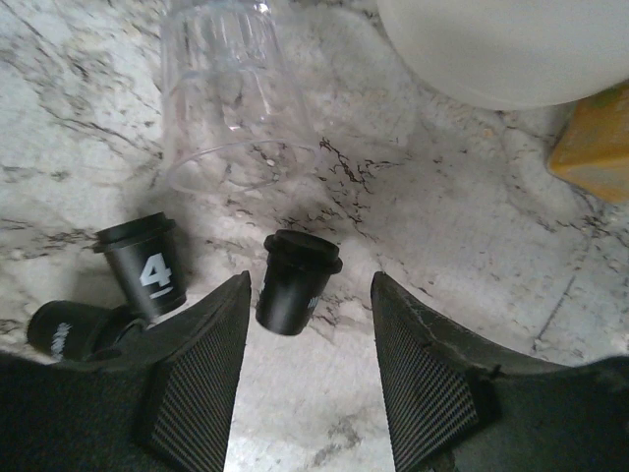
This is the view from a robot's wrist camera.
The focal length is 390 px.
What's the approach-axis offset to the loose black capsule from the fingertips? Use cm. 0.9
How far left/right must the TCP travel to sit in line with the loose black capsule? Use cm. 0.4 left
